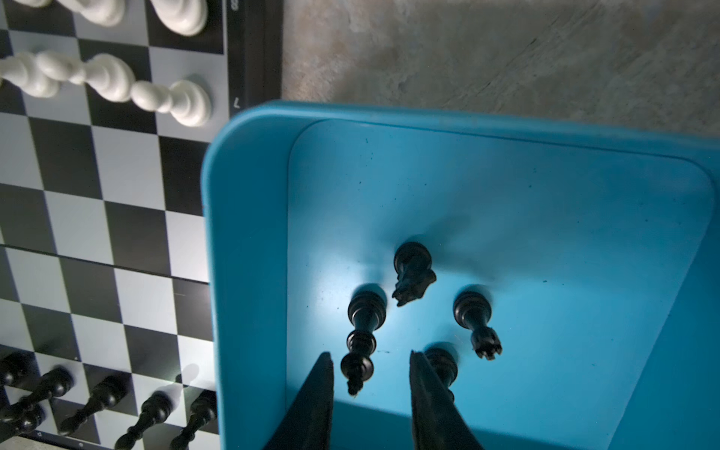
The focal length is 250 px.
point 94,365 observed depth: 14.8 cm
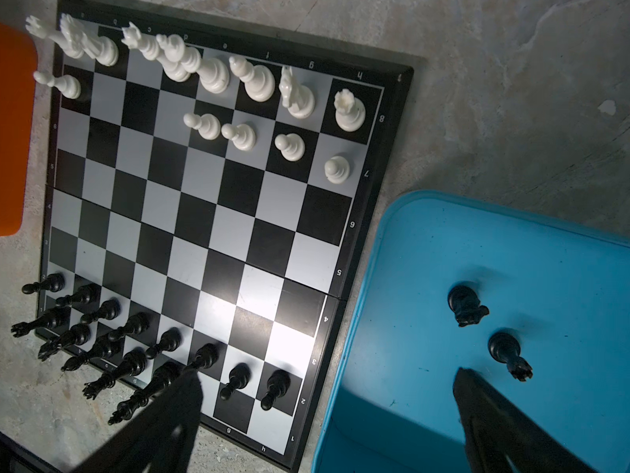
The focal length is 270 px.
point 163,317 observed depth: 22.4 cm
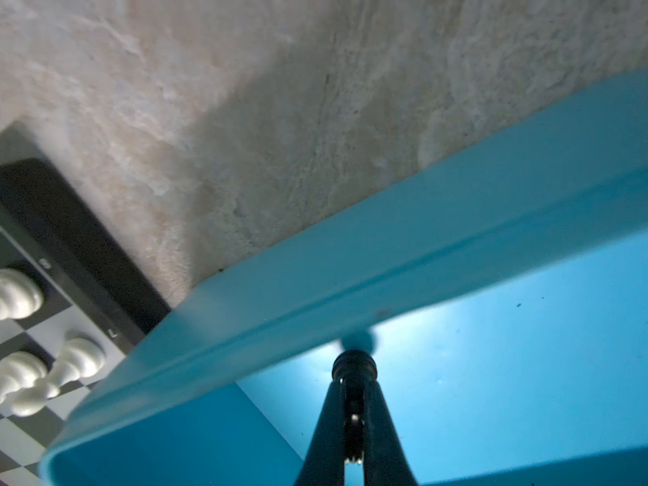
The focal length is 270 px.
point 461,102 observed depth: 7.4 cm
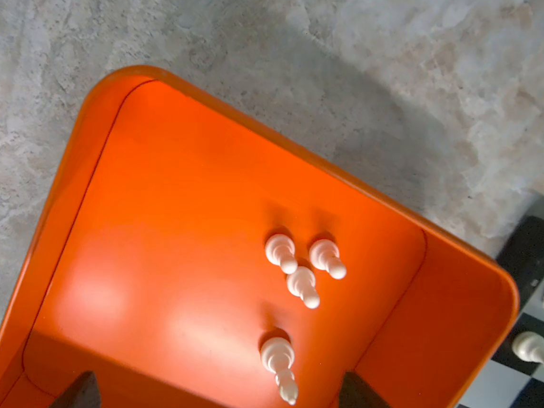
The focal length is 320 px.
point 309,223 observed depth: 18.1 cm
